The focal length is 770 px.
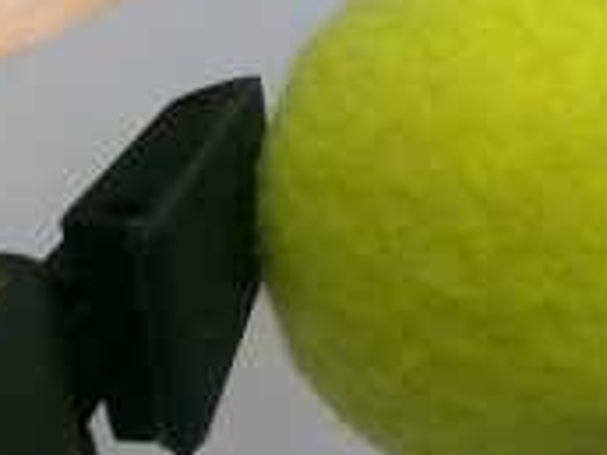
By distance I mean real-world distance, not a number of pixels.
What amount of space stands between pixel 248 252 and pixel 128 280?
0.084ft

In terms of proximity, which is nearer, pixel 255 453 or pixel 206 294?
pixel 206 294

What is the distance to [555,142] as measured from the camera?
7.3cm

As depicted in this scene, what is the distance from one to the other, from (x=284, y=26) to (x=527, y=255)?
0.262 metres

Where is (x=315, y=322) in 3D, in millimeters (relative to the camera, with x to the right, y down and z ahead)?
(2, 11, 92)

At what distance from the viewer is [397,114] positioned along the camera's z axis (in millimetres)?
81

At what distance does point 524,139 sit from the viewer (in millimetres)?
74

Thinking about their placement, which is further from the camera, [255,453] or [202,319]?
[255,453]

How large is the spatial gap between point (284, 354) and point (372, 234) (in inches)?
6.44

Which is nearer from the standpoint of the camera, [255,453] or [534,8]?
[534,8]

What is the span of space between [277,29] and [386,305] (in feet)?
0.828

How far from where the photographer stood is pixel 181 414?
88 mm

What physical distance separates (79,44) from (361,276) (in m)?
0.261

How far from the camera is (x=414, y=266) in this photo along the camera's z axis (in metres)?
0.080

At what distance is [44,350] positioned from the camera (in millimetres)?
72

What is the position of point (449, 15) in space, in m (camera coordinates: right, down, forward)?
(0.016, -0.023, 0.081)

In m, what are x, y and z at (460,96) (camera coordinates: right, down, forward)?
(0.016, -0.013, 0.077)

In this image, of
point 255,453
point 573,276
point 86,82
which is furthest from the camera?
point 86,82

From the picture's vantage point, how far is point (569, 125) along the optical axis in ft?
0.240

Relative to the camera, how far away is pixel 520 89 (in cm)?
7.5

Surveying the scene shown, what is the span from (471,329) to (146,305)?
3.3 cm

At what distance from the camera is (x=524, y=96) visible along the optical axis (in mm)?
75

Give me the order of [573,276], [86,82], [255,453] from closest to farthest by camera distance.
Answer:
[573,276] < [255,453] < [86,82]
